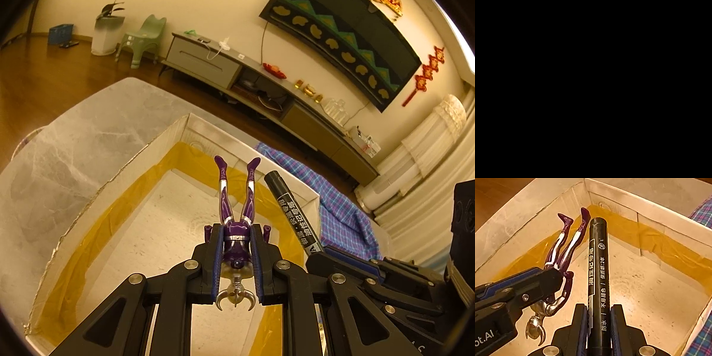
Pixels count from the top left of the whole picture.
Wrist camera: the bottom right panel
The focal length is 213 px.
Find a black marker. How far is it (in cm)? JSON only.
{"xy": [598, 284], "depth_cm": 12.7}
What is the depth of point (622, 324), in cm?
9.8
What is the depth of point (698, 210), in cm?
36.2
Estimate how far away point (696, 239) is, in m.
0.21
